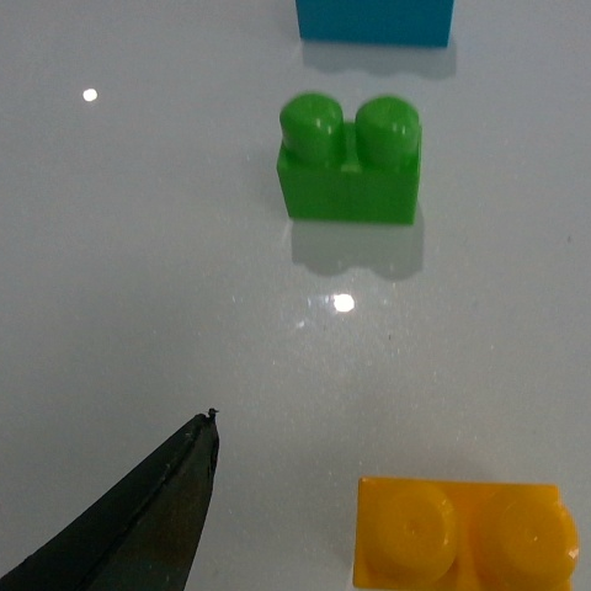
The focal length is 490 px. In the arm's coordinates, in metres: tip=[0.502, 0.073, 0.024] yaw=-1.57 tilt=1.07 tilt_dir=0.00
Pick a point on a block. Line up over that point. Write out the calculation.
Block: pixel (427, 534)
Spot straight below the gripper: (378, 498)
Error right in the image ≈ 0.010 m
Error up in the image ≈ -0.020 m
Image right, in the arm's axes = (cos(yaw), sin(yaw)) = (cos(-1.57), sin(-1.57)) = (0.001, -1.000)
Image up, in the arm's axes = (-sin(yaw), cos(yaw)) = (1.000, 0.001)
Move = error right × image right + error up × image up = 0.010 × (0.001, -1.000) + (-0.020) × (1.000, 0.001) = (-0.020, -0.010) m
Goal = tip + move = (0.502, 0.073) + (-0.020, -0.010) = (0.482, 0.063) m
Length of the move = √((-0.020)² + (-0.010)²) = 0.022 m
Lined up before moving (within 0.02 m)? 0.022 ≥ 0.02, so no
